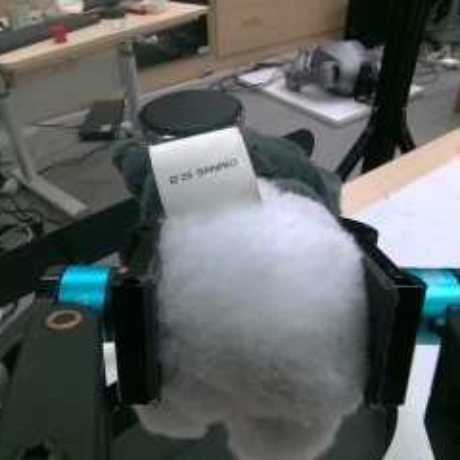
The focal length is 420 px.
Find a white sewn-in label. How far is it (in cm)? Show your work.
Position in the image: (221, 163)
Edges: (158, 185), (250, 164)
Size in the image = √((250 - 158)² + (185 - 164)²) = 94 px
Physical size ≈ 2.1 cm
Depth = focal length · physical size / size in the image = 420 · 2.1 / 94 = 9.4 cm
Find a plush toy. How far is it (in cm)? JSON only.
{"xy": [261, 301], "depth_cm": 7.8}
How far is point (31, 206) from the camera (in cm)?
167.2
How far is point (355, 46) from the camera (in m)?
2.180
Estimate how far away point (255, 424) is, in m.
0.081
